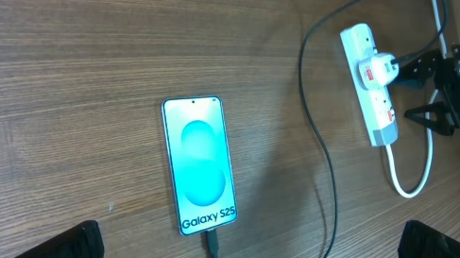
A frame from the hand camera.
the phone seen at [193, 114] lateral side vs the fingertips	left
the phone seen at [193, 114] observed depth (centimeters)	33.5
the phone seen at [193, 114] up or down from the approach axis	down
